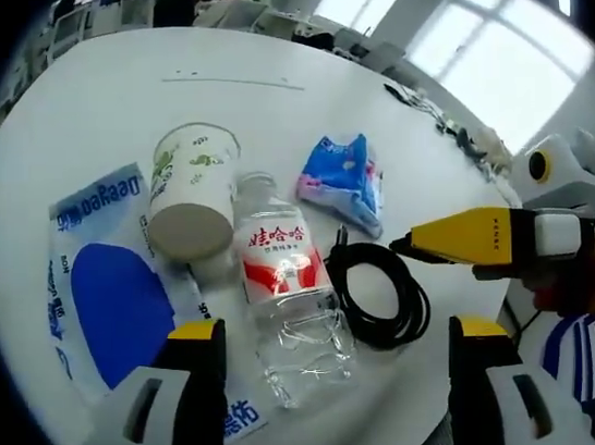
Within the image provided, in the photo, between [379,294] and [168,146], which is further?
[379,294]

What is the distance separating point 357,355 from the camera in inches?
6.36

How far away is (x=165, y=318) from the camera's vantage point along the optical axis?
122 millimetres

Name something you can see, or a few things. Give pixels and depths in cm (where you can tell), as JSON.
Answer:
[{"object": "flat blue-and-white package", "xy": [105, 294]}, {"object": "paper cup", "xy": [190, 189], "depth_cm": 11.5}, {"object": "clear water bottle", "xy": [284, 294]}, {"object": "white round table", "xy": [89, 97]}, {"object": "blue tissue pack", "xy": [343, 175], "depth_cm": 26.4}, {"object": "coiled black cable", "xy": [385, 297]}]

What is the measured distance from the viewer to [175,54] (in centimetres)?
36.8

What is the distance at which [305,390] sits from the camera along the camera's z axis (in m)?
0.13

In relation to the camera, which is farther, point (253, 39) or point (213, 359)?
point (253, 39)

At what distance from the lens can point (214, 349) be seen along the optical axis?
7.9 centimetres

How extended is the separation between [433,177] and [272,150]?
35.9 centimetres

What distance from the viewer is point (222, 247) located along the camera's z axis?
0.14m

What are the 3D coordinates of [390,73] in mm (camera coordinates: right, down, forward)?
(772, -1332, 1606)

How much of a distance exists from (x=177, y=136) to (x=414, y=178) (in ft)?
1.28

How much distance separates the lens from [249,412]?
0.330 ft

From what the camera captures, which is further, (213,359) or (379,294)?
(379,294)

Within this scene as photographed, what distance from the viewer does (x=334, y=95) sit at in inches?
19.32

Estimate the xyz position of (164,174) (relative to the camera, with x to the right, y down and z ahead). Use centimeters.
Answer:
(-8.2, -2.8, 12.1)

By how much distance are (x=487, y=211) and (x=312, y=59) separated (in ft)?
2.75

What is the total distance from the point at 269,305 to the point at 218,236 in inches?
1.96
